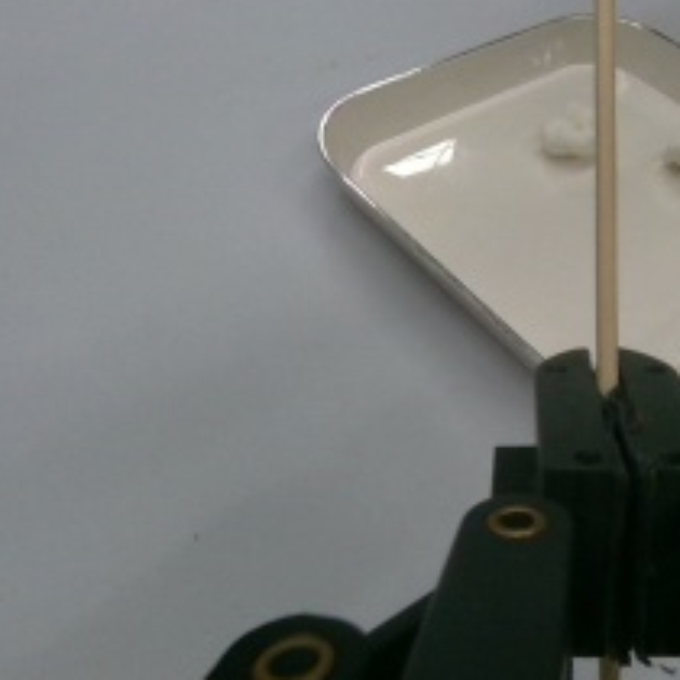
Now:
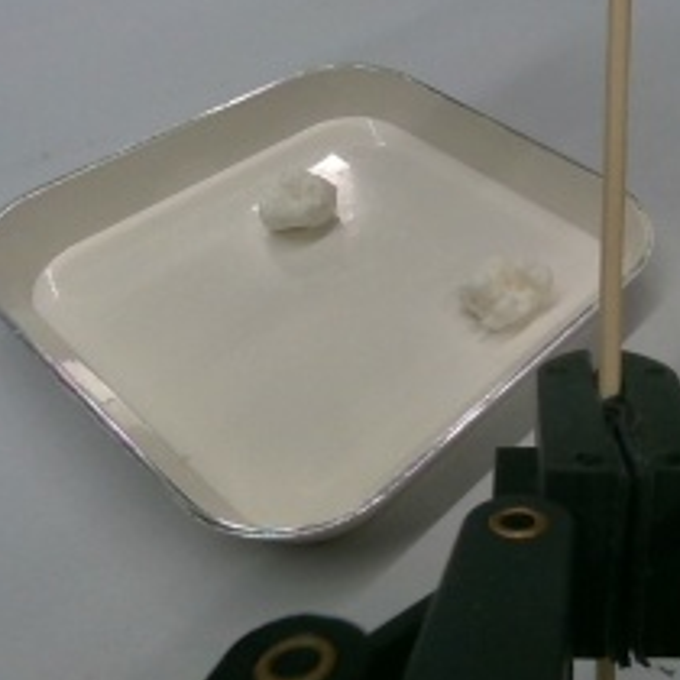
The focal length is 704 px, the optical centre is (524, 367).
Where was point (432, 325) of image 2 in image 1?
out of view
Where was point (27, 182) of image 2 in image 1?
[325, 80]
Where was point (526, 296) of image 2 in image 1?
out of view
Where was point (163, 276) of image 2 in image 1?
[460, 178]
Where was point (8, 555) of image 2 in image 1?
[370, 383]
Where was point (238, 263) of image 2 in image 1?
[521, 176]
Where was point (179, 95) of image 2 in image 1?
[443, 21]
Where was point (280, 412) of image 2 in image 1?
[577, 306]
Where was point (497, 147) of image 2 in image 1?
out of view
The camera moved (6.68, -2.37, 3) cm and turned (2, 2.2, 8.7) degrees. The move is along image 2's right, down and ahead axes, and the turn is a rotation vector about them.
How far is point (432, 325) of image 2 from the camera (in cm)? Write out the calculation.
Same point in image 1: out of view, so can't triangulate
Depth ≈ 19.8 cm
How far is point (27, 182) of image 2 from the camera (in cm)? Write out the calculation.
Same point in image 1: (325, 80)
Lens distortion: small
With the camera's turn undone = (325, 80) rotated by (-2, -2.2, -8.7) degrees = (259, 140)
Disparity in x = 259 − 27 = 232 px
Pixels from centre = 259 − 524 = -265 px
Depth = (focal length × move right − pixels from centre × move ahead) / disparity = (704 × 6.68 − (-265) × 3) / 232 = (4702.72 − (-795)) / 232 = 5497.72 / 232 = 23.7 cm
